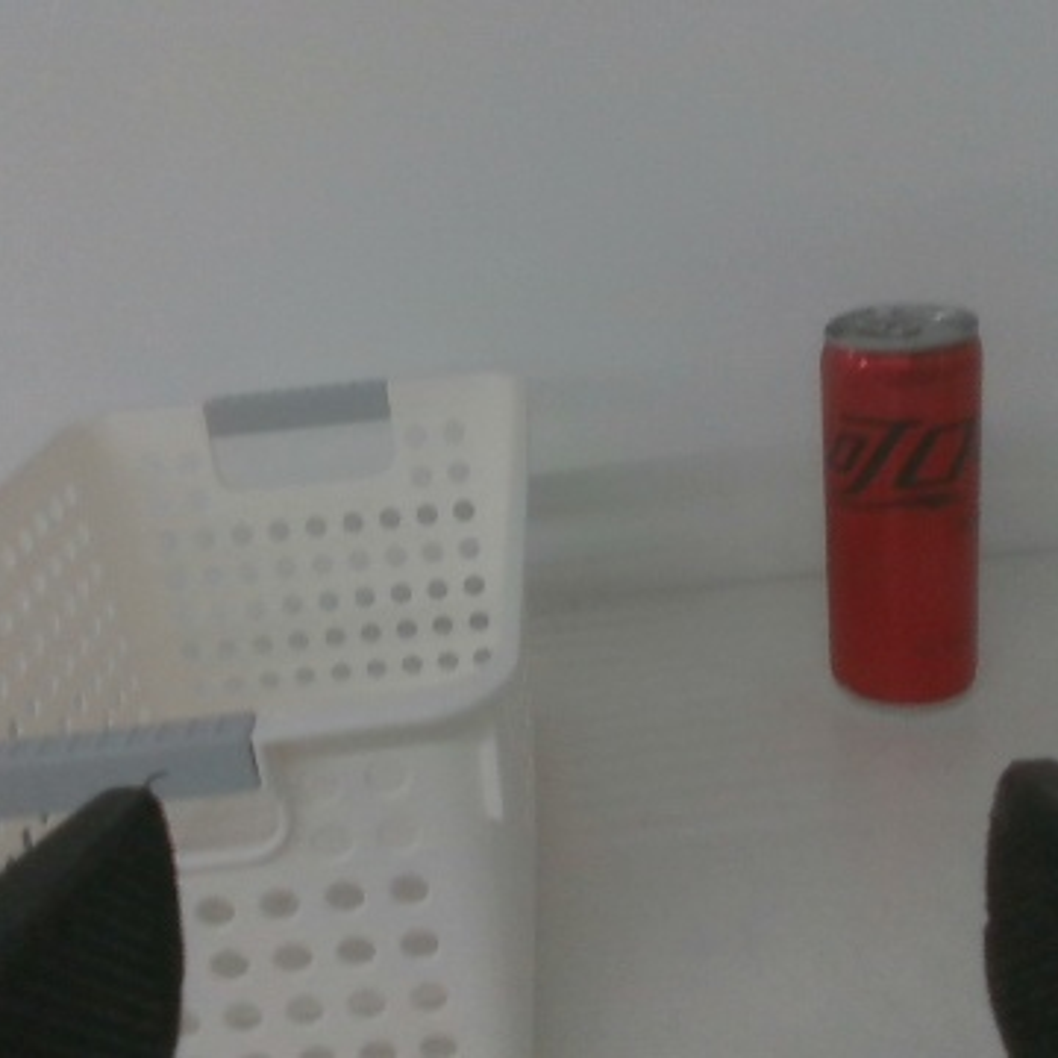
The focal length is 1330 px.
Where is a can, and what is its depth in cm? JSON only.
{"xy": [900, 501], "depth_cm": 46.6}
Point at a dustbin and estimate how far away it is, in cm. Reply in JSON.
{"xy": [339, 592], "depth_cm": 54.4}
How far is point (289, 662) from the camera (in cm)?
55.4
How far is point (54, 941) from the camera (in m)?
0.091
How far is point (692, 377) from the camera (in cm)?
60.9
